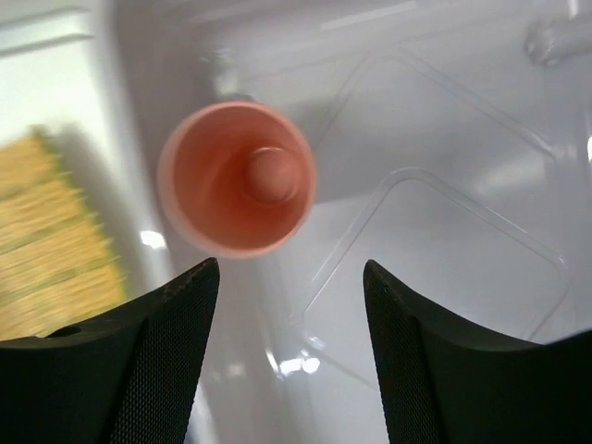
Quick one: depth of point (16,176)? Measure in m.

0.321 m.

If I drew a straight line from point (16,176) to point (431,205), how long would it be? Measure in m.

0.373 m.

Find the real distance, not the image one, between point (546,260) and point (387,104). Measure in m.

0.202 m.

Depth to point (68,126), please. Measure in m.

0.334 m.

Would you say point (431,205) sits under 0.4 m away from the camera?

Yes.

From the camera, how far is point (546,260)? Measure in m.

0.328 m.

